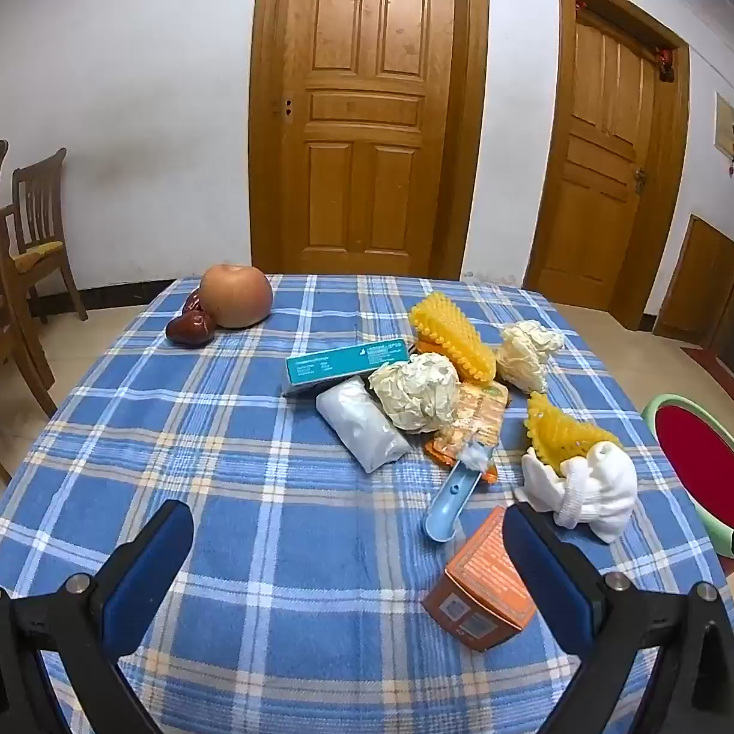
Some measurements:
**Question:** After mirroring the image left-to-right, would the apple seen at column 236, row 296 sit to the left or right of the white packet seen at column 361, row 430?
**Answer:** right

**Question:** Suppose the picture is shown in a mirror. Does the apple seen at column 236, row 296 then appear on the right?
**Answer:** yes

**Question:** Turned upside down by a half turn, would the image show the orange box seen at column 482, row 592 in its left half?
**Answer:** yes

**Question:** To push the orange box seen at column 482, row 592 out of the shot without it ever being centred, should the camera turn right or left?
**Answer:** left

